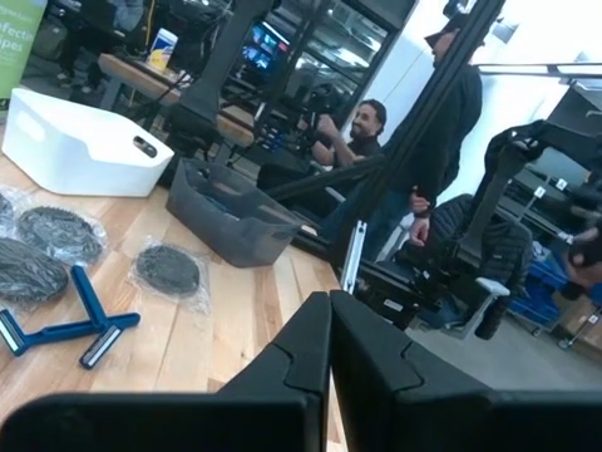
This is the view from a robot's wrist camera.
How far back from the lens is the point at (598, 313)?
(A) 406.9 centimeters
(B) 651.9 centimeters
A
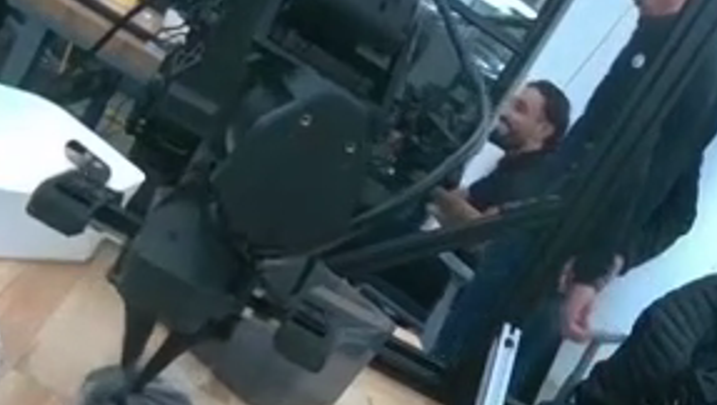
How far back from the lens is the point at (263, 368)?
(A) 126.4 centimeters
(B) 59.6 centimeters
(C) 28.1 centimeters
B
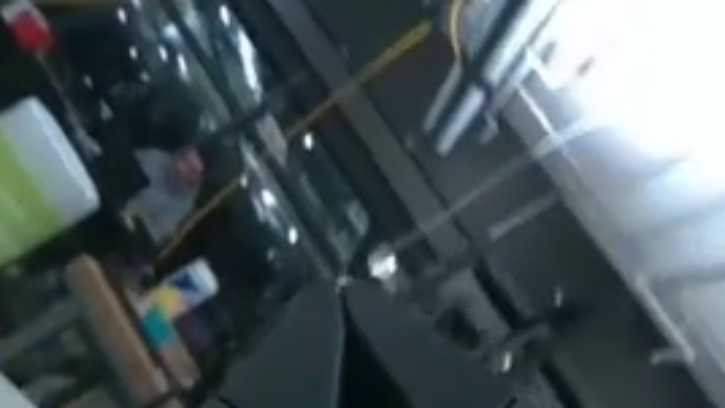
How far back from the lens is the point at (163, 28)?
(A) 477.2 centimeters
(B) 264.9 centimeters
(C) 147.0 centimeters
A
